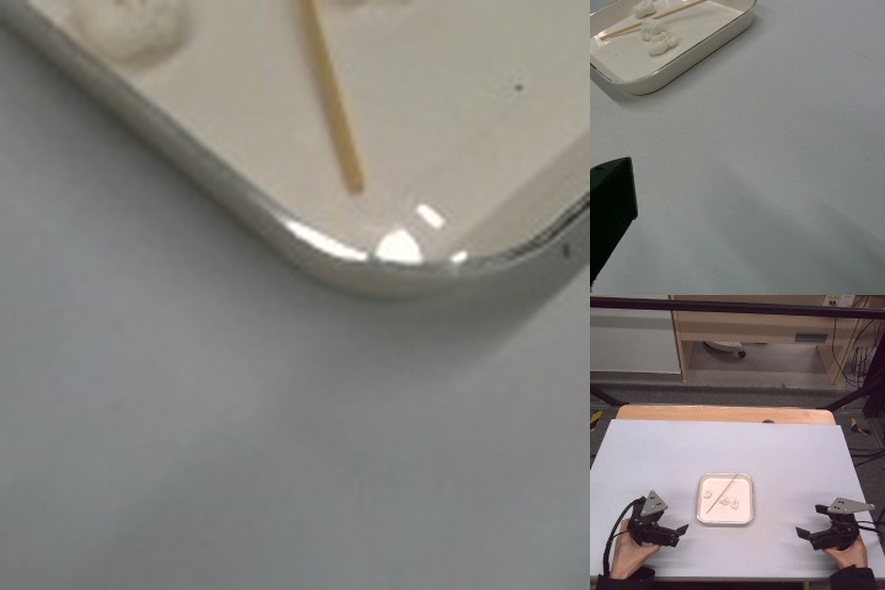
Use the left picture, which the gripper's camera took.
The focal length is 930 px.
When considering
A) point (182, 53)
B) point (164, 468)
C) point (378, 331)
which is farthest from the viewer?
point (182, 53)

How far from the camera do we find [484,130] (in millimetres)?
188

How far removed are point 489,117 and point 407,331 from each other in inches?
1.99

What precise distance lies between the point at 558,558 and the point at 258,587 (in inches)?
1.75

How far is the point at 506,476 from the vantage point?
152mm

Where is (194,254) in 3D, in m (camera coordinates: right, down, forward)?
(-0.018, -0.007, 0.163)

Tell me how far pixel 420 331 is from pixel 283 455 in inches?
1.32

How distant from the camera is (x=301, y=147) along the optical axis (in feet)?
0.584

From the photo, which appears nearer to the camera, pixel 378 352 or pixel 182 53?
pixel 378 352

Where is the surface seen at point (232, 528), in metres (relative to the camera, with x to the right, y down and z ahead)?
(-0.009, 0.035, 0.138)

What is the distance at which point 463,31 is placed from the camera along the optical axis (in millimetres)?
202

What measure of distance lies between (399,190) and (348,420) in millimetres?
47

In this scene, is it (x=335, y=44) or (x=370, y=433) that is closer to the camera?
(x=370, y=433)

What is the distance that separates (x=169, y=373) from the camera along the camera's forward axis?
0.149m

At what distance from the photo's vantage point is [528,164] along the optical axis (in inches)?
7.30

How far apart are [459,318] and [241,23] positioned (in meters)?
0.074

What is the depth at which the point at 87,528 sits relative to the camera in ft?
0.436

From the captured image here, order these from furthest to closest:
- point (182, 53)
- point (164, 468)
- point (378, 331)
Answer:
1. point (182, 53)
2. point (378, 331)
3. point (164, 468)

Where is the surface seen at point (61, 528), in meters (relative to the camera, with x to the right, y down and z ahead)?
(-0.034, 0.034, 0.132)

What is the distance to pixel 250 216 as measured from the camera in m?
0.158

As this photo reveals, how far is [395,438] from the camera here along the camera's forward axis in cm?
15.2

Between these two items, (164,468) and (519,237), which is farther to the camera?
(519,237)

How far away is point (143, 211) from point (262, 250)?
2.2cm
